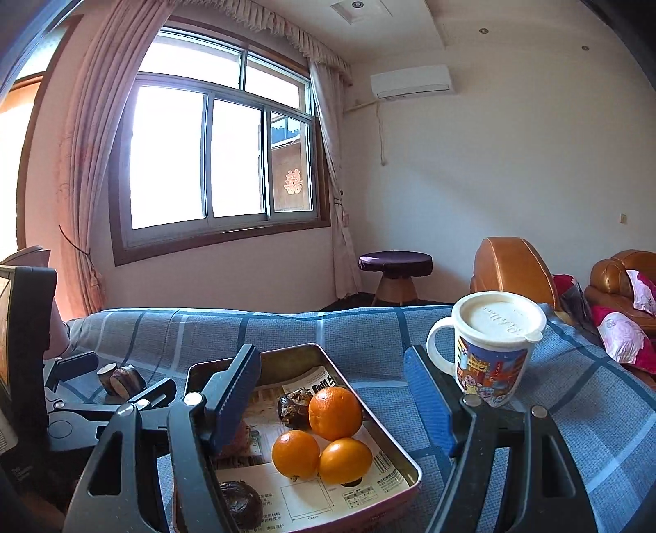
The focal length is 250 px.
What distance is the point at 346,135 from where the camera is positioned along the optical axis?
7.617 ft

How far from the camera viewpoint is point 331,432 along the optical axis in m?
0.169

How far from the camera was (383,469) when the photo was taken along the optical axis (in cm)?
15.2

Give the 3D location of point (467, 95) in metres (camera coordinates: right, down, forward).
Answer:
(1.271, -1.737, 1.589)

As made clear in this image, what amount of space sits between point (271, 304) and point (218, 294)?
1.530ft

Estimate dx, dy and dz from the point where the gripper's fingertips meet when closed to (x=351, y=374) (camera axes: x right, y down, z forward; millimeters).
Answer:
(24, 72, 154)

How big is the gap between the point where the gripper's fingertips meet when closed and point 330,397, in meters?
0.075

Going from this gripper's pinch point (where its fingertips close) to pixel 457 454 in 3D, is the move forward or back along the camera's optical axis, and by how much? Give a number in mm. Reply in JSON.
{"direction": "back", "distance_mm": 70}

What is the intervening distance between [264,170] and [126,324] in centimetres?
164.1

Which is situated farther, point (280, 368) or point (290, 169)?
point (290, 169)

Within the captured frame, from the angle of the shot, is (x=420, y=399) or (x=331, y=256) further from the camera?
(x=331, y=256)

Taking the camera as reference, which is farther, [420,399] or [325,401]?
[325,401]

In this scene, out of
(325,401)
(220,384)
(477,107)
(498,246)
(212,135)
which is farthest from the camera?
(477,107)

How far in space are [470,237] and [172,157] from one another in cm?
237.3

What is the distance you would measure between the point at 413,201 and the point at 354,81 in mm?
1508

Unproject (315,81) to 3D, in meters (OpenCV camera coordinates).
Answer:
(-0.134, -1.830, 1.752)

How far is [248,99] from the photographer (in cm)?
141.7

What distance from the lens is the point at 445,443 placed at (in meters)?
0.066

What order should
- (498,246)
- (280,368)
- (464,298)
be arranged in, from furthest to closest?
(498,246), (280,368), (464,298)

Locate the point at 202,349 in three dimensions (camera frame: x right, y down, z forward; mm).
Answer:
(-176, 93, 307)

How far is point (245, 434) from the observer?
189 millimetres

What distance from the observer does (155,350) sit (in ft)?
0.999

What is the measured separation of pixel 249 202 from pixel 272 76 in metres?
1.259

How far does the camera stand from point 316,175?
7.069ft

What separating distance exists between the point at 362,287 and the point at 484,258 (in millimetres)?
1455

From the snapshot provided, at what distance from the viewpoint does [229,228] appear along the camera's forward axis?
59.17 inches

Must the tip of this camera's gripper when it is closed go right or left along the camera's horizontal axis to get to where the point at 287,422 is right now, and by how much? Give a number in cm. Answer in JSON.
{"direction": "left", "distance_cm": 3.9}
